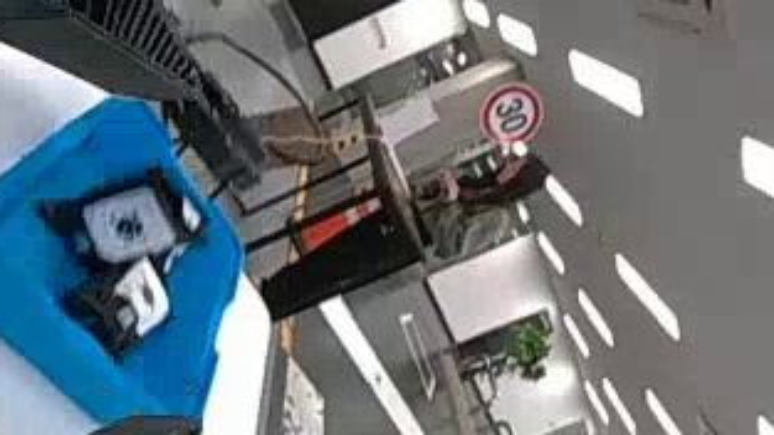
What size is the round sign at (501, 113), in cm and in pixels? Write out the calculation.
True size ≈ 44.2 cm
Edges: (480, 113), (542, 113)
Size in the image = 542 − 480 = 62 px
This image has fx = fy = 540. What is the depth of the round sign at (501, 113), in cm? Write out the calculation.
Depth = focal length × true size / size in the image = 540 × 44.2 / 62 = 385.0 cm
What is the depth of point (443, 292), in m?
7.82
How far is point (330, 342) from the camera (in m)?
3.76
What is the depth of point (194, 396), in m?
0.48
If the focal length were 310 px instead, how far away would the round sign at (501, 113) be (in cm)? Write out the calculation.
Depth = focal length × true size / size in the image = 310 × 44.2 / 62 = 221.0 cm
